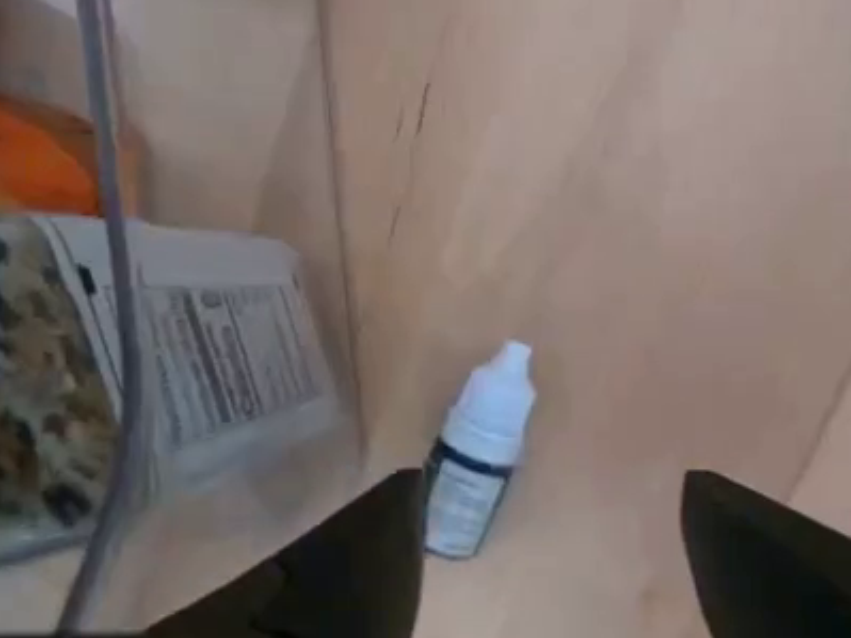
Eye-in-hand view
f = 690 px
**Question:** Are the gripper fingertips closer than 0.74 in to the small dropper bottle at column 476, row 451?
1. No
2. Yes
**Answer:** 1

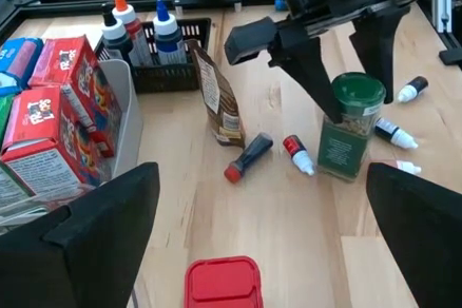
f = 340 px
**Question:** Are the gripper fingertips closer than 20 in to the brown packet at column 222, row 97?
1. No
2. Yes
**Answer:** 2

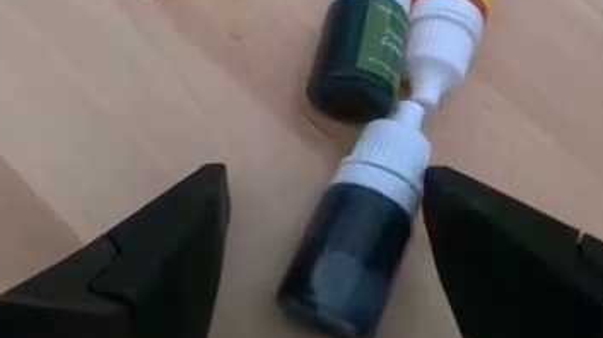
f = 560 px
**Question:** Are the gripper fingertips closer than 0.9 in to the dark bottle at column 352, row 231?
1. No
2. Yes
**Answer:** 2

